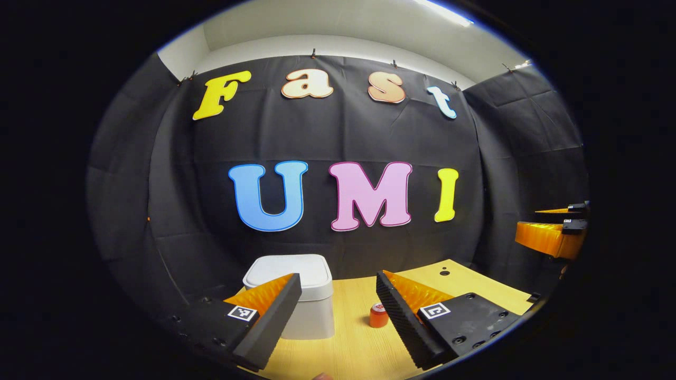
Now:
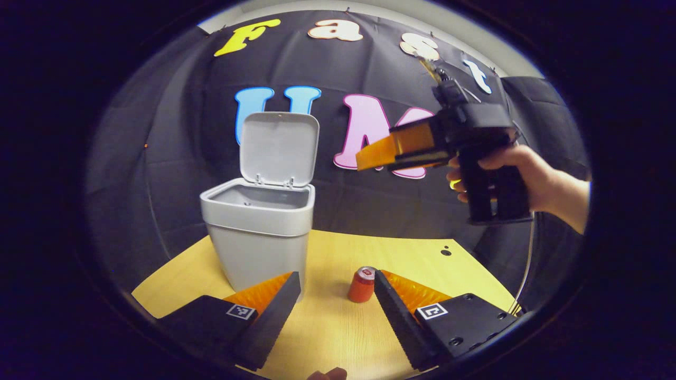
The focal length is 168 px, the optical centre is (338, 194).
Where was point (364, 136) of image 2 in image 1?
[353, 201]
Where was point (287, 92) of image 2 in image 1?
[277, 168]
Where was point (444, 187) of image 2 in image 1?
[430, 222]
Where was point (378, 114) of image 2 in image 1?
[362, 178]
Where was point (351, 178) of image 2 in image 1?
[348, 236]
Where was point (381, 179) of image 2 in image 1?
[374, 231]
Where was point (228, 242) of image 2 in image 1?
hidden
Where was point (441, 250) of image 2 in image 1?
[440, 271]
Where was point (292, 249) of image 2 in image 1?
[328, 309]
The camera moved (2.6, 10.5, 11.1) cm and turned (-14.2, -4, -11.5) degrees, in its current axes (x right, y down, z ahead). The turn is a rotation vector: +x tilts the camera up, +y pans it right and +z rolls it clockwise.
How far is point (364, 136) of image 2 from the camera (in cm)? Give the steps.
Same point in image 1: (353, 201)
Lens distortion: too large to triangulate
Estimated depth ≈ 55.4 cm
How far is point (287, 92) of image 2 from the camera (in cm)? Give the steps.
Same point in image 1: (277, 168)
Lens distortion: too large to triangulate
Estimated depth ≈ 48.7 cm
